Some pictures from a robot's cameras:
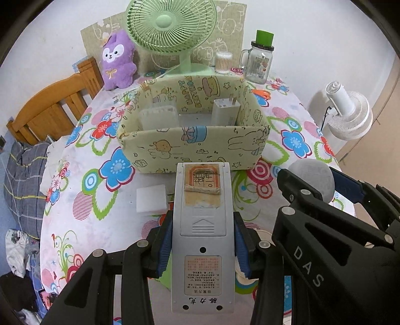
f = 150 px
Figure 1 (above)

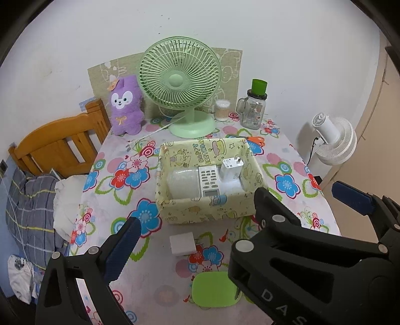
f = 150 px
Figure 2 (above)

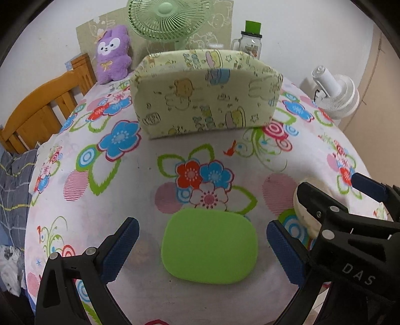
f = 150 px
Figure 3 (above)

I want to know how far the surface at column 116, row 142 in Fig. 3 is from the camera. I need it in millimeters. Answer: About 216 mm.
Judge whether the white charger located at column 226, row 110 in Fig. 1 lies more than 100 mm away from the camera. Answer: Yep.
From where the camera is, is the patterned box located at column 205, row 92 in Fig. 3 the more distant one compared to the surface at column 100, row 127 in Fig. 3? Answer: Nope.
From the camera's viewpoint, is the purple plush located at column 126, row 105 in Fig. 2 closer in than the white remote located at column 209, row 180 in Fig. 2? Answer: Nope.
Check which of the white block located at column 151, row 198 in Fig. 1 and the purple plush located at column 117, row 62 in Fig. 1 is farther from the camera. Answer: The purple plush.
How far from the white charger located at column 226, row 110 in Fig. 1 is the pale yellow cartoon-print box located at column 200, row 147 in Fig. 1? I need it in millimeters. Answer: About 109 mm.
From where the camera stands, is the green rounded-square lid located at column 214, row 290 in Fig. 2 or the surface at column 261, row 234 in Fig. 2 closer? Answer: The surface at column 261, row 234 in Fig. 2.
